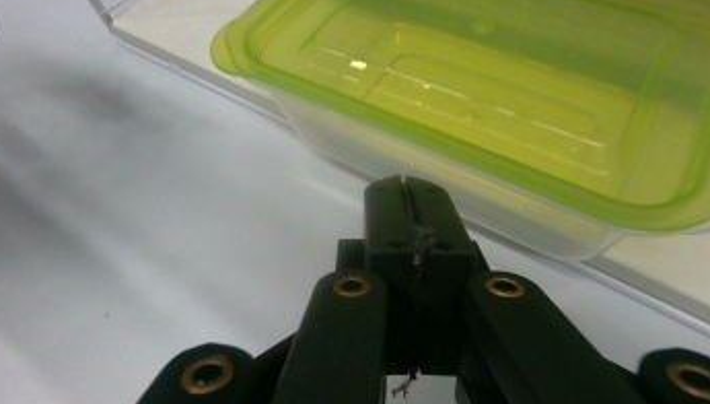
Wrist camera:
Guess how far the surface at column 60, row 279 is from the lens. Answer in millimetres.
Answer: Around 182mm
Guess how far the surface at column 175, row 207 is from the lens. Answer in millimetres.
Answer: Around 195mm
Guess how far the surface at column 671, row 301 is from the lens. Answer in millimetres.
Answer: Around 144mm
